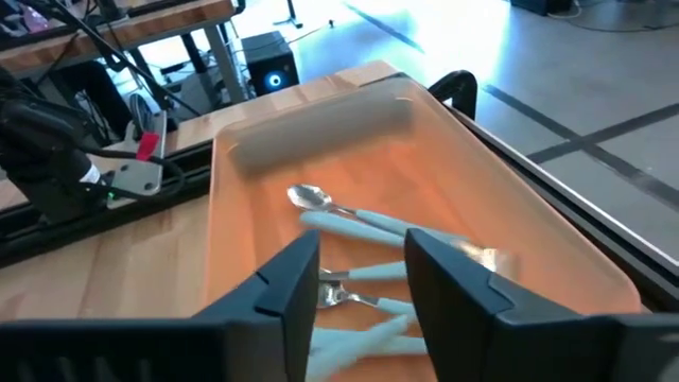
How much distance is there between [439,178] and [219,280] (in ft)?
0.634

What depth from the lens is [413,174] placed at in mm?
314

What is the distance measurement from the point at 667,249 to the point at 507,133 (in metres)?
0.797

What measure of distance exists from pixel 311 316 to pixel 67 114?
0.328 metres

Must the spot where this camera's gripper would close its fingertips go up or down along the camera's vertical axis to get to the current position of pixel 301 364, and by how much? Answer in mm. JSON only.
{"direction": "down", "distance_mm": 21}

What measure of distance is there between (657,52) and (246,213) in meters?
2.680

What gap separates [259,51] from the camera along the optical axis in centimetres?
175.2

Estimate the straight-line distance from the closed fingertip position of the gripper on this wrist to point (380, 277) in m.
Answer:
0.129

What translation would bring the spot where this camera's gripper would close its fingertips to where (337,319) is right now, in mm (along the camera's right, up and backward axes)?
(-11, -63, -110)

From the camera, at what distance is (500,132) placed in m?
1.708

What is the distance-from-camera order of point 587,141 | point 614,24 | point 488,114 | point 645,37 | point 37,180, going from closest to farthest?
point 37,180, point 587,141, point 488,114, point 645,37, point 614,24

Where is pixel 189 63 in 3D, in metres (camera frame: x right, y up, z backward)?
(-1.179, 1.016, -2.722)

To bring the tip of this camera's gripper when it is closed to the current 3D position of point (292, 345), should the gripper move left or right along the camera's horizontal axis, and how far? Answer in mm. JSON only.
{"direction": "left", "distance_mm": 20}

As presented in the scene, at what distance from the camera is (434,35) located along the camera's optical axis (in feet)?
9.332

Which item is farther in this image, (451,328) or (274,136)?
(274,136)

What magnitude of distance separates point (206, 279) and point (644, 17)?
10.741 feet

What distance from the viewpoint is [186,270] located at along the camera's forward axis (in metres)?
0.279

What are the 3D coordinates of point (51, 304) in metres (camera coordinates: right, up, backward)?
(-0.232, -0.092, -0.276)

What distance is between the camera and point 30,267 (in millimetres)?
314

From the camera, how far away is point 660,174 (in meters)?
1.311

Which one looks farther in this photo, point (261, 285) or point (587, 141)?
point (587, 141)

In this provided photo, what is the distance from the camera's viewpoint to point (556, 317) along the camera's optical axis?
0.055 meters

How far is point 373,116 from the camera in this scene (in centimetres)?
33.9

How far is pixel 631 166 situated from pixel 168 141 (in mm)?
1679

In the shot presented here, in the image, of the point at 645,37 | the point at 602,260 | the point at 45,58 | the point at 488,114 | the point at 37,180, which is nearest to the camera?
the point at 602,260

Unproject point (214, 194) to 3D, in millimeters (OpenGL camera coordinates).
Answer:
(-86, -2, -241)

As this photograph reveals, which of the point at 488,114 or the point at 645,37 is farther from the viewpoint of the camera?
the point at 645,37
